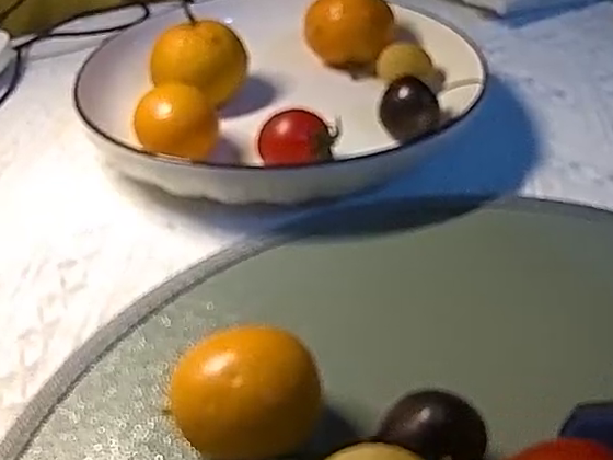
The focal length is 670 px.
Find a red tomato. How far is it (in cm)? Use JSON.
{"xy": [293, 138], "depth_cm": 22.6}
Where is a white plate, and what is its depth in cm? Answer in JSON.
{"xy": [287, 75], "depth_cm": 30.0}
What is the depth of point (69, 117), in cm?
28.3
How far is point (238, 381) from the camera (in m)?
0.15
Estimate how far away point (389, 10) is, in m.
0.29
